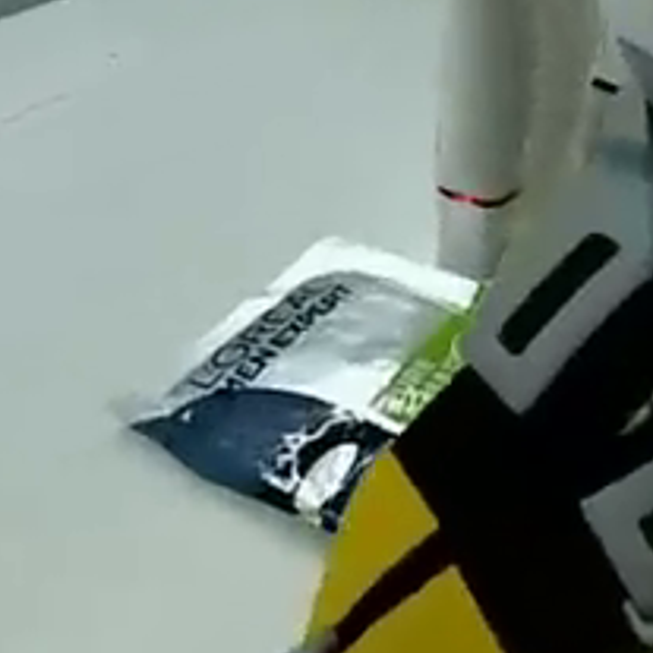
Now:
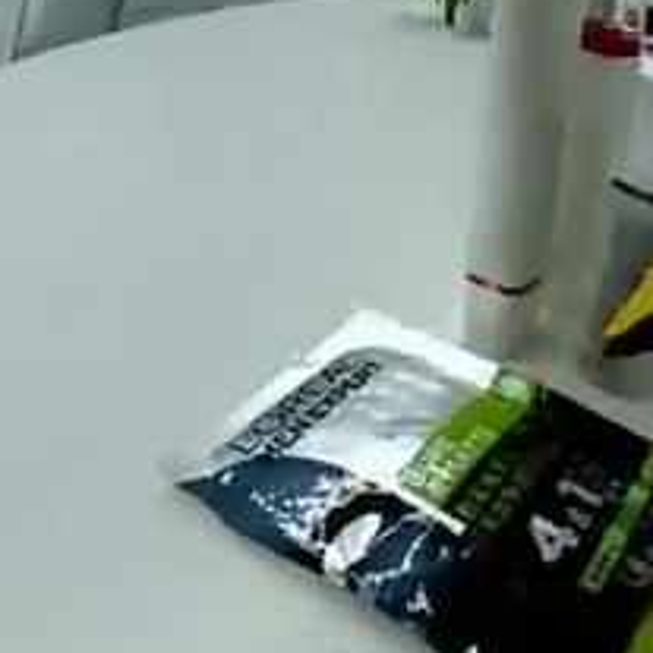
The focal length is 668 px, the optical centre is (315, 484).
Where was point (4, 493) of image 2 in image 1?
out of view
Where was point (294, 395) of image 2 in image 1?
[257, 325]
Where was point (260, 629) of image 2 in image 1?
[227, 579]
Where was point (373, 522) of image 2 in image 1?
[349, 452]
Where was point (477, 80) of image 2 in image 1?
[442, 5]
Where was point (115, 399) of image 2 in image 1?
[65, 344]
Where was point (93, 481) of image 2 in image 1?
[42, 431]
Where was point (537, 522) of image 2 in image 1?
hidden
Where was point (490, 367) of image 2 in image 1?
[470, 285]
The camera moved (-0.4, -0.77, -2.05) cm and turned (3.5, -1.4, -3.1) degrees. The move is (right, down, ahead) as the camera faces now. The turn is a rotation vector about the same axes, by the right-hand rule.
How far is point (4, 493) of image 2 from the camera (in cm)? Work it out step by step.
In image 1: out of view, so can't triangulate
Depth ~ 21.6 cm
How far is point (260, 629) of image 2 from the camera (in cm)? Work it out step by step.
In image 1: (227, 579)
Lens distortion: small
Without the rotation = (227, 579) rotated by (-3.5, 1.4, 3.1) degrees = (237, 616)
Disparity in x = 237 - 260 = -23 px
Pixels from centre = 237 - 315 = -78 px
Depth = (focal length * move right - pixels from centre * move ahead) / disparity = (668 * (-0.4) - (-78) * (-2.05)) / (-23) = (-267.2 - 159.9) / (-23) = -427.1 / (-23) = 18.6 cm
